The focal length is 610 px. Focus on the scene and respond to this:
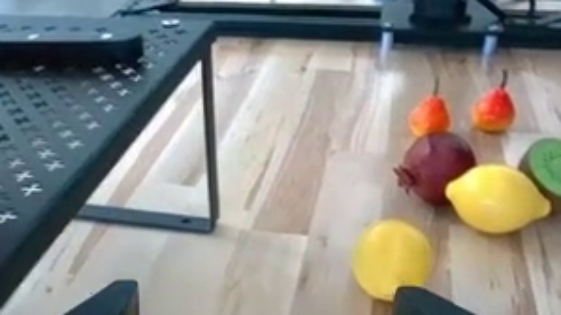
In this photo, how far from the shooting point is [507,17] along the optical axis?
0.707m

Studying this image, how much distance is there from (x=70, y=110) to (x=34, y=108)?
0.66 inches

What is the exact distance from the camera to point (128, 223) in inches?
16.14

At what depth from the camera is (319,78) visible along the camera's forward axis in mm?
628

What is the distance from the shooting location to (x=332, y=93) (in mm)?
596

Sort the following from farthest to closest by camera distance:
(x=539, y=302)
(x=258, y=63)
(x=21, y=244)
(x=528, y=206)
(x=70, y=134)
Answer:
(x=258, y=63) → (x=528, y=206) → (x=539, y=302) → (x=70, y=134) → (x=21, y=244)

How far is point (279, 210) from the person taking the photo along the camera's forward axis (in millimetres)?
425

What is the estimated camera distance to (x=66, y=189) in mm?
199

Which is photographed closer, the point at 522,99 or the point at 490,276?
the point at 490,276

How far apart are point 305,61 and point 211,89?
1.057 feet

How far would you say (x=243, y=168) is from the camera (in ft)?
1.557

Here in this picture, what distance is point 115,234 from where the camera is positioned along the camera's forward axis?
399 mm

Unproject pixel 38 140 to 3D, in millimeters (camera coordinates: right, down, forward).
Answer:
(-93, -7, 228)

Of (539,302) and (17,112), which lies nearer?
(17,112)

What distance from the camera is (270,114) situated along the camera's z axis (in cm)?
55.5

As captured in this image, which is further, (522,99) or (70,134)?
(522,99)

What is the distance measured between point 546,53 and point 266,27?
0.303 meters

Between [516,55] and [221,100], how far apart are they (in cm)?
32.1

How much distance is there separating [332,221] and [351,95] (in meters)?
0.205

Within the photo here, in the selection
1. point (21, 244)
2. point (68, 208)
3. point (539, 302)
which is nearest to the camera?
point (21, 244)

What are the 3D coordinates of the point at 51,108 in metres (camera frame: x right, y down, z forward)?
(-0.097, -0.021, 0.251)

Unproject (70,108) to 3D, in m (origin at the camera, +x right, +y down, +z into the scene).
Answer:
(-0.088, -0.021, 0.251)

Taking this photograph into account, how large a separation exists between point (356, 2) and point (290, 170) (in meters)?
0.385
